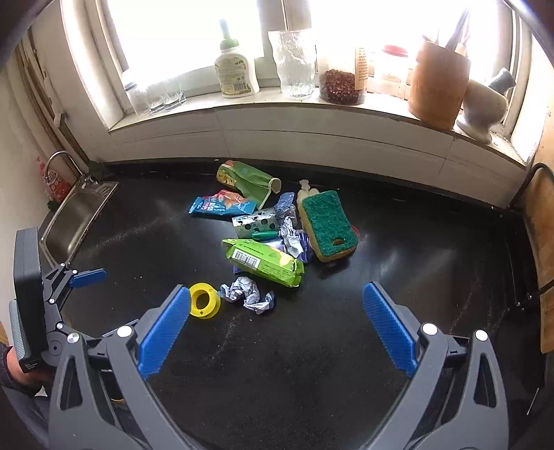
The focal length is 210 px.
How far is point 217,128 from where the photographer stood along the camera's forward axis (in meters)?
0.402

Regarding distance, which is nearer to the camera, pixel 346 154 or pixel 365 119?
pixel 365 119

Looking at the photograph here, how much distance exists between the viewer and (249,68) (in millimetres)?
313

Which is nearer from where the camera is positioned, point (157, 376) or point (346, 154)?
point (157, 376)

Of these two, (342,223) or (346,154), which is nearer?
(342,223)

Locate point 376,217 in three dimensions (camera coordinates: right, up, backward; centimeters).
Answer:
(18.4, 1.7, -37.2)

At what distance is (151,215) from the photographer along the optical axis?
1.487ft

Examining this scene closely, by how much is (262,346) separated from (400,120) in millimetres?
412

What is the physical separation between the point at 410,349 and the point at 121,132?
0.744 metres

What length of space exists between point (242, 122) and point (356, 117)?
0.701 ft

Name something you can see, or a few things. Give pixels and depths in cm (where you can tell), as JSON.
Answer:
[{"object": "steel sink", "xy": [74, 222]}, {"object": "windowsill", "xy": [297, 100], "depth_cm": 31.7}]

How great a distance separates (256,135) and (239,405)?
0.470 m

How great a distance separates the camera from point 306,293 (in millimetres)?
311

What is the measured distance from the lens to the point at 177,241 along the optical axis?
398 mm

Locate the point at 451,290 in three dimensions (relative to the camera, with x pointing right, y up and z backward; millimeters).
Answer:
(300, -111, -267)

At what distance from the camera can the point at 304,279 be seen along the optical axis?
32.5 cm

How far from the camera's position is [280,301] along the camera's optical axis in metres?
0.308

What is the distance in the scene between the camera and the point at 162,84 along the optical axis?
387 millimetres
